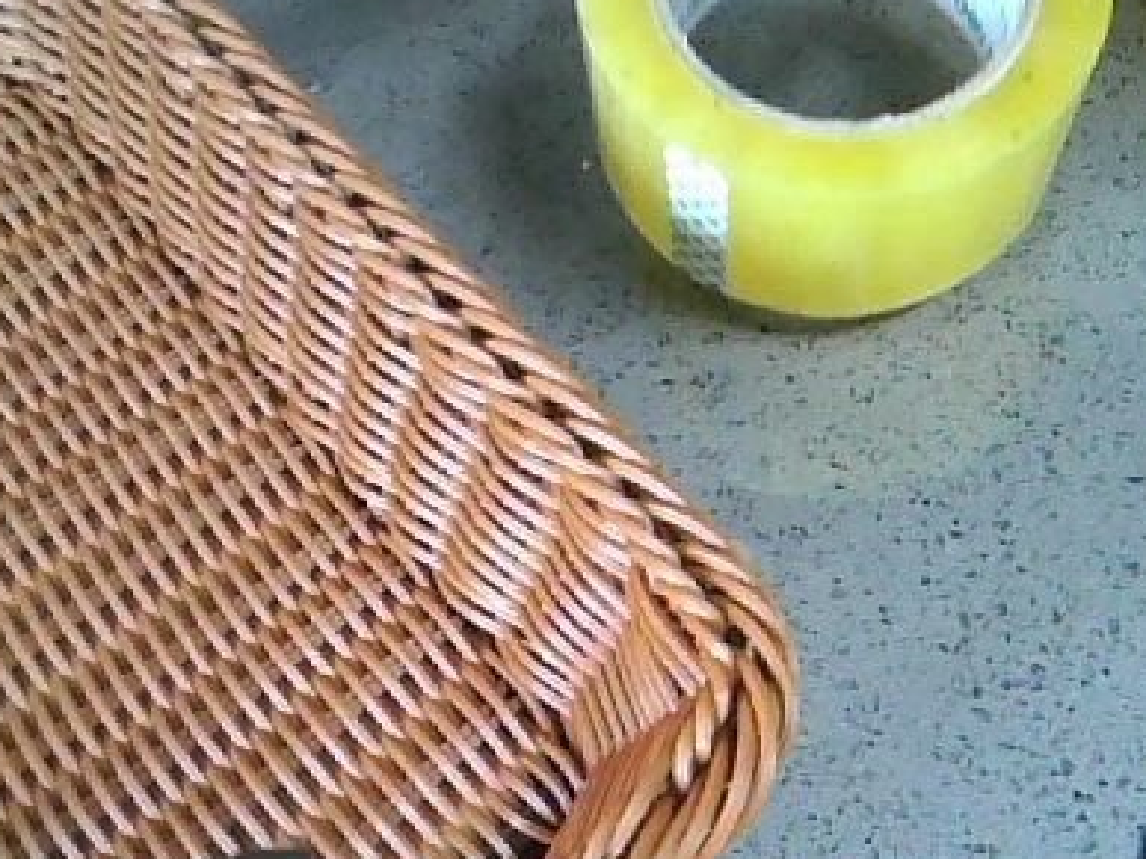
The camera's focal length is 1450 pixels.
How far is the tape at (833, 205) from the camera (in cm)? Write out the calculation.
Real size ≈ 10.0 cm
Opposite edges: (593, 114), (1076, 114)
Size in pixels = 1076 - 593 = 483 px
Depth = focal length · real size / size in pixels = 1450 · 10.0 / 483 = 30.0 cm
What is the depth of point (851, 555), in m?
0.312
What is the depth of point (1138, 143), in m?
0.356
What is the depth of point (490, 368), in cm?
26.0
